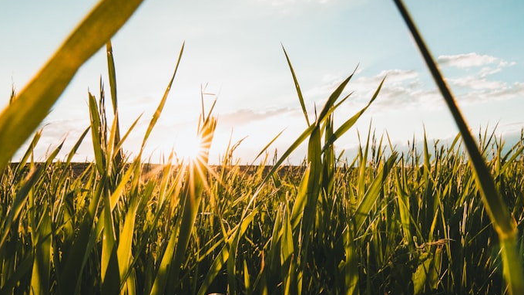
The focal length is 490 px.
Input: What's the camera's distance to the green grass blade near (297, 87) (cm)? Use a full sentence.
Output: In this image, the depth of the green grass blade near (297, 87) is roughly 52.3 centimeters.
